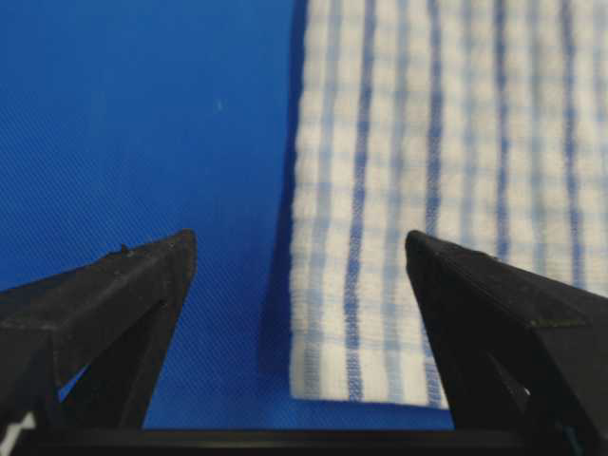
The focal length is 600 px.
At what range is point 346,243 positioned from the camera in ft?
0.68

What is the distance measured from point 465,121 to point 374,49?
4.3 cm

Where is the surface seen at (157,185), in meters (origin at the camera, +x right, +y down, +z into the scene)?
(-0.048, -0.014, 0.214)

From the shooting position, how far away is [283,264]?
21.0 centimetres

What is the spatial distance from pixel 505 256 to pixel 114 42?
16.2 cm

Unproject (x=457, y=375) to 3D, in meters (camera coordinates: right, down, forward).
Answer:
(0.035, 0.032, 0.129)

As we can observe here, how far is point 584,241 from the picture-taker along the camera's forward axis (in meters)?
0.21

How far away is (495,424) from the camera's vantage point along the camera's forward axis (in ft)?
0.39

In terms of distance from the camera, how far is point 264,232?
0.21m

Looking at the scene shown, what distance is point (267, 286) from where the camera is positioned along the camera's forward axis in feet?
0.68

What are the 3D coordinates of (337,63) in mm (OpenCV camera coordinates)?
(16, -60, 223)

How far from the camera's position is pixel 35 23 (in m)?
0.23

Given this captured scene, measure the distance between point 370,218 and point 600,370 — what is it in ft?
0.41

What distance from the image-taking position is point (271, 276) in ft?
0.68

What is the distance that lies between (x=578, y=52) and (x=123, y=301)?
0.656 ft

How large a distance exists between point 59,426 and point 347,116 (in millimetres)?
153

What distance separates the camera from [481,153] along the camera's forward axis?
0.22m

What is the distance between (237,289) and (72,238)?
0.06 m
